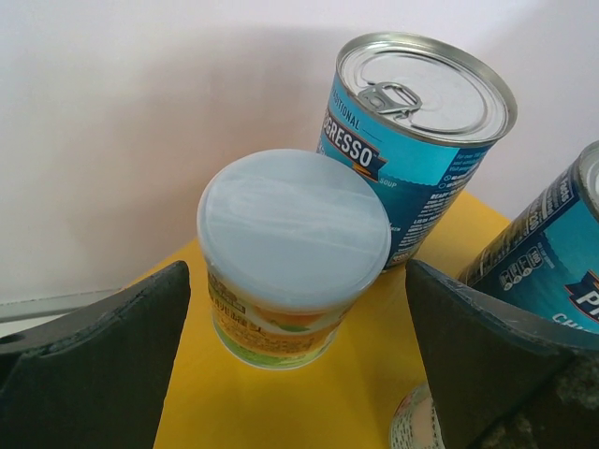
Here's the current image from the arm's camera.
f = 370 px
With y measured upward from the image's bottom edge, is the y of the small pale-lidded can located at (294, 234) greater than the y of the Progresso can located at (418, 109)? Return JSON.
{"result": "no"}
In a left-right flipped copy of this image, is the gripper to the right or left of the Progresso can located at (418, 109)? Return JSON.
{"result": "right"}
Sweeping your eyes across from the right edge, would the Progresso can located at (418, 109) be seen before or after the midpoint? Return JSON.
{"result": "before"}
